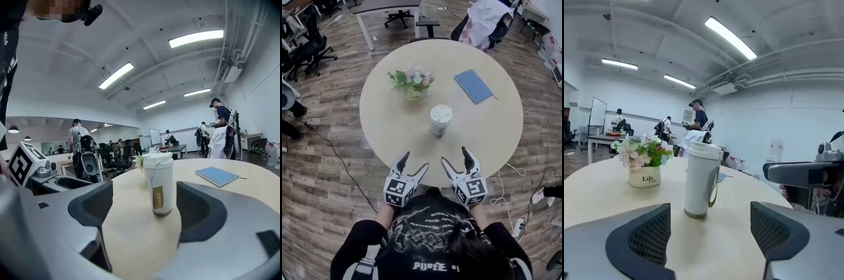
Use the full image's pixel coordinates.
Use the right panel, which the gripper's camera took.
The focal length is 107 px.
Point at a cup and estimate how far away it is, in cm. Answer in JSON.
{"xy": [701, 181], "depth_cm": 24.6}
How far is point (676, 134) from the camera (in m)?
5.150
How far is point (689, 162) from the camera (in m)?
0.257
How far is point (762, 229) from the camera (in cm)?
6.8
